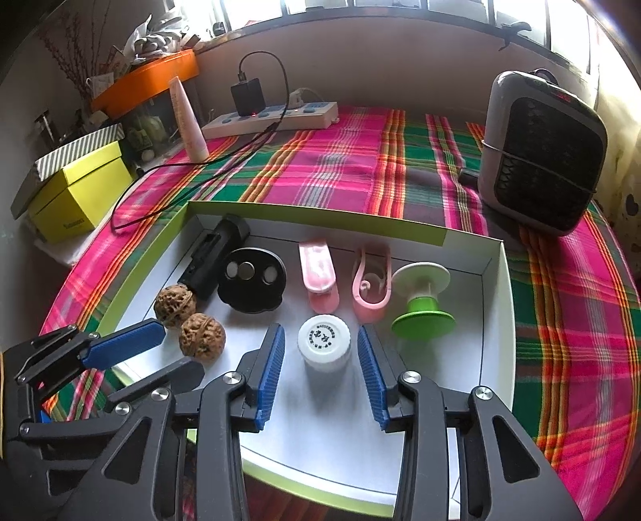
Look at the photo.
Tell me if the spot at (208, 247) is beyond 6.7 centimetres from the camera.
Yes
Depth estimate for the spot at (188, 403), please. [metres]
Maybe 0.066 metres.
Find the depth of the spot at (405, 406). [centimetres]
About 6.8 centimetres.
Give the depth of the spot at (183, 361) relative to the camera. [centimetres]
Somewhere near 9.7 centimetres.
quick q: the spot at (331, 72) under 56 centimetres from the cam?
Yes
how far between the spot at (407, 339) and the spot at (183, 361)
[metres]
About 0.117 metres, straight-line.
